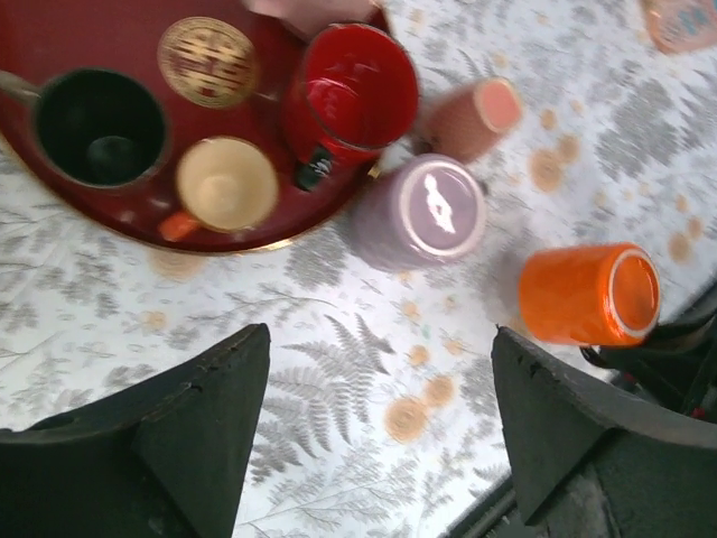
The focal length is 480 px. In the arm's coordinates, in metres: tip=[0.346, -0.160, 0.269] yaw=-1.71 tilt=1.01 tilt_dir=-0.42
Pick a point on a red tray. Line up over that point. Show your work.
Red tray: pixel (34, 38)
Where the gripper would land: (249, 320)
Gap right in the image ≈ -0.151 m
Gap up in the image ≈ 0.192 m
Image right, in the arm's axes = (cos(yaw), sin(yaw)) = (cos(-1.71), sin(-1.71)) = (-0.139, -0.990)
Image up, in the arm's axes = (-sin(yaw), cos(yaw)) = (0.990, -0.139)
Move = gap right * image right + gap up * image up = -0.151 * (-0.139, -0.990) + 0.192 * (0.990, -0.139) = (0.211, 0.123) m
Target = tip + move = (0.346, -0.160) + (0.211, 0.123) = (0.557, -0.037) m
Distance to move = sqrt(0.211^2 + 0.123^2) = 0.244 m
Lined up already (within 0.02 m)? 0.244 >= 0.02, so no
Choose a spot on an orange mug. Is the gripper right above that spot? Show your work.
Orange mug: pixel (588, 286)
Where the gripper would land: (249, 320)
Gap right in the image ≈ 0.236 m
Gap up in the image ≈ 0.028 m
Image right, in the arm's axes = (cos(yaw), sin(yaw)) = (cos(-1.71), sin(-1.71)) = (-0.139, -0.990)
Image up, in the arm's axes = (-sin(yaw), cos(yaw)) = (0.990, -0.139)
Move = gap right * image right + gap up * image up = 0.236 * (-0.139, -0.990) + 0.028 * (0.990, -0.139) = (-0.005, -0.238) m
Target = tip + move = (0.346, -0.160) + (-0.005, -0.238) = (0.341, -0.398) m
Distance to move = sqrt((-0.005)^2 + (-0.238)^2) = 0.238 m
Lined up (within 0.02 m)? 0.238 >= 0.02, so no
